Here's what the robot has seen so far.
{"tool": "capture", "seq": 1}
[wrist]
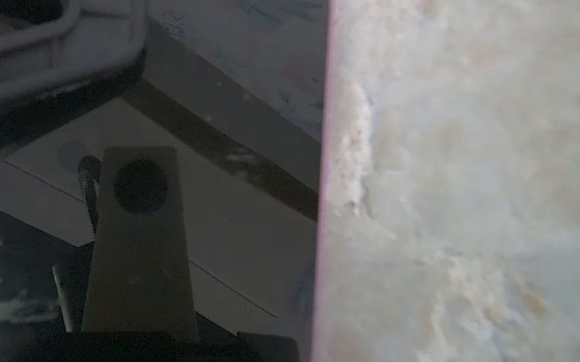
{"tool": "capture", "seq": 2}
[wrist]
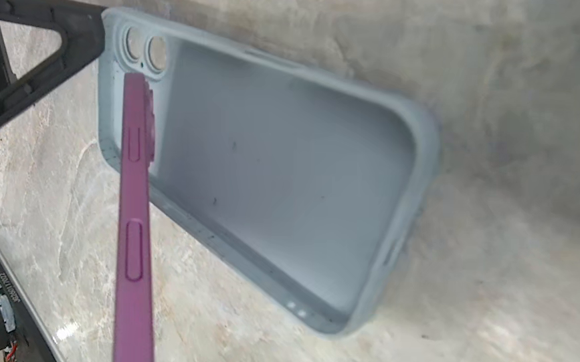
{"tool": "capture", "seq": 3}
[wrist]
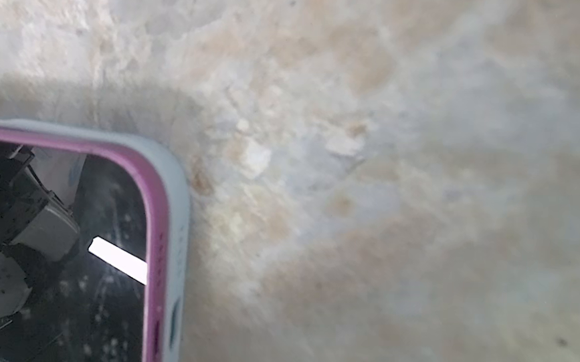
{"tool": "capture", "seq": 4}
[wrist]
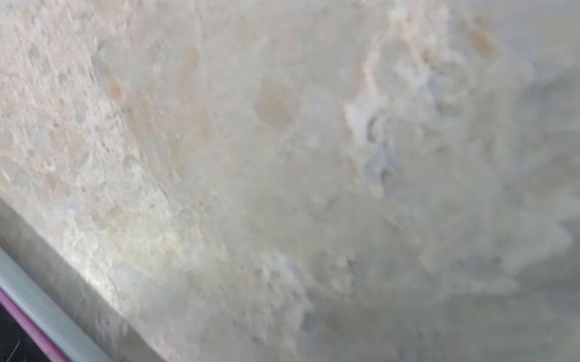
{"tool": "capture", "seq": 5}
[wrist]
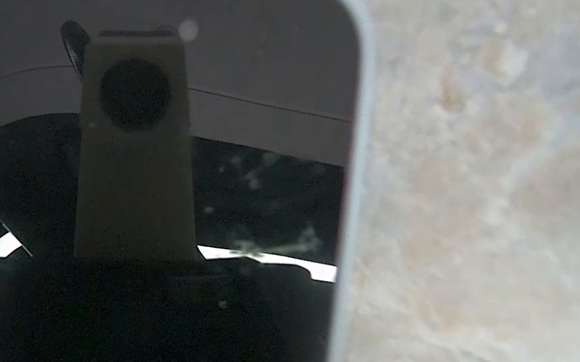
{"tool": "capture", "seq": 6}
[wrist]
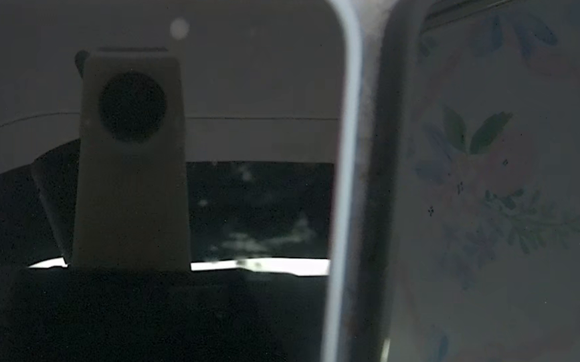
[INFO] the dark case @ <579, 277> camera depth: 11.2 centimeters
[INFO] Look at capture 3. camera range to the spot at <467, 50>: 8.6 centimeters
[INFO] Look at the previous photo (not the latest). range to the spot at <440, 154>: 10.2 centimeters
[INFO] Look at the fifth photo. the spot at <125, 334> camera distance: 8.1 centimeters
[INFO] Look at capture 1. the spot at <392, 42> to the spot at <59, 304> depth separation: 2.1 centimeters
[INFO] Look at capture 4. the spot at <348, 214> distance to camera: 9.8 centimeters
